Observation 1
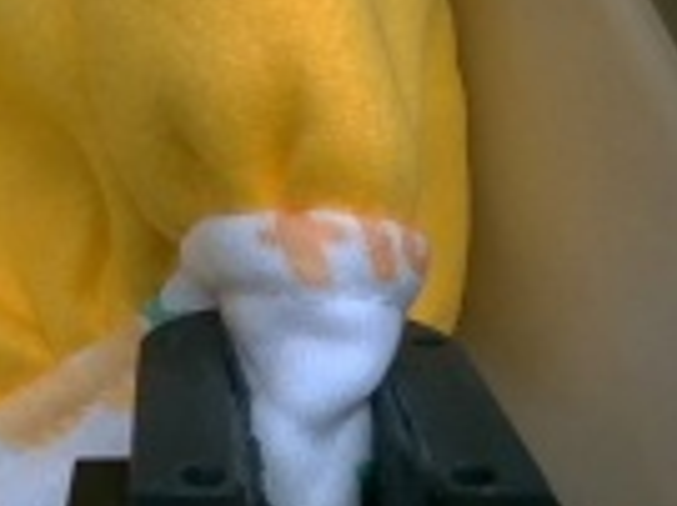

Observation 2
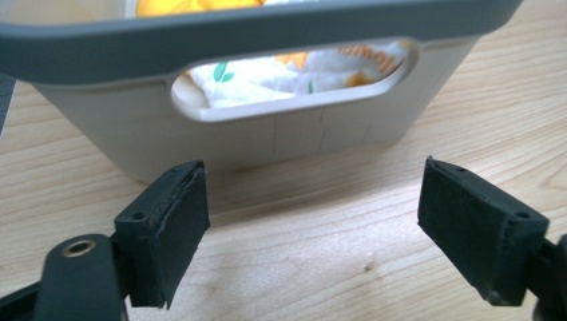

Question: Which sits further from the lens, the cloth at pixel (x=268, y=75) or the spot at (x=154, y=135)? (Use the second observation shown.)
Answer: cloth at pixel (x=268, y=75)

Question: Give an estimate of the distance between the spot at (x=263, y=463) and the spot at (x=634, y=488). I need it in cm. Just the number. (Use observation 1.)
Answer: 6.2

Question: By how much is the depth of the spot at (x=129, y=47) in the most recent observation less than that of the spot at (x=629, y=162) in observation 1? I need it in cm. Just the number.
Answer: 4.7

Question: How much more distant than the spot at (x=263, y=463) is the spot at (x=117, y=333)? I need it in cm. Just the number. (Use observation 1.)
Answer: 3.0

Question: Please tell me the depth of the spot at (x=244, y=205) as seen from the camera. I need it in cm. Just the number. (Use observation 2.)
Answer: 14.4

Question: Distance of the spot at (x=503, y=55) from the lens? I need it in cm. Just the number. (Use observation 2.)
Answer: 22.4

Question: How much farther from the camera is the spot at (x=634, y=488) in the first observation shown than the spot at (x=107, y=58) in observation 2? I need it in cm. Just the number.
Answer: 5.9

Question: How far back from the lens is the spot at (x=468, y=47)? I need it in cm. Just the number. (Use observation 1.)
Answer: 14.0

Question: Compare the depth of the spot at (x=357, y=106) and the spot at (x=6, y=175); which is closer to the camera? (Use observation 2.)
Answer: spot at (x=357, y=106)

